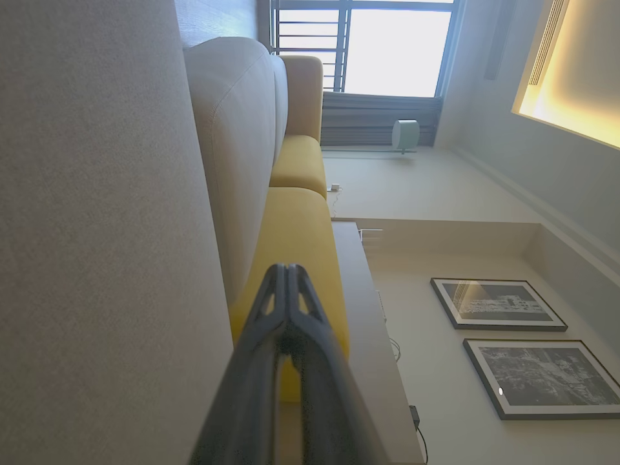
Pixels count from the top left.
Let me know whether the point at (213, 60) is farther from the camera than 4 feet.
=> nope
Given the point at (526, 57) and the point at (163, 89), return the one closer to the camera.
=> the point at (163, 89)
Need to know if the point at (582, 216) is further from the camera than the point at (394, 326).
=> yep
